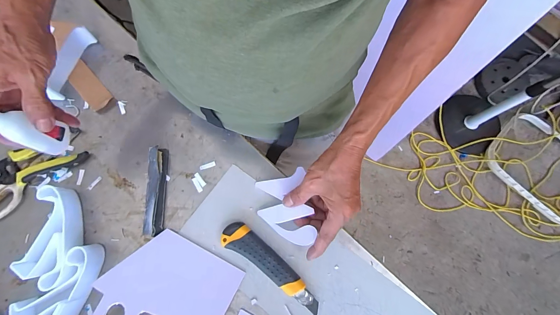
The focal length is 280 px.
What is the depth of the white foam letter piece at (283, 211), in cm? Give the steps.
Edge pixels: (297, 168), (313, 243)
Physical span: about 11.2 cm
Apparent span = sqrt((313 - 297)^2 + (243 - 168)^2) = 77 px
Depth = focal length * physical span / apparent span = 280 * 11.2 / 77 = 40.7 cm
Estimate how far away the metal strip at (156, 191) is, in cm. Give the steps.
Edge pixels: (159, 148), (152, 237)
Physical span: about 13.8 cm
Apparent span = sqrt((159 - 152)^2 + (237 - 148)^2) = 89 px
Depth = focal length * physical span / apparent span = 280 * 13.8 / 89 = 43.4 cm
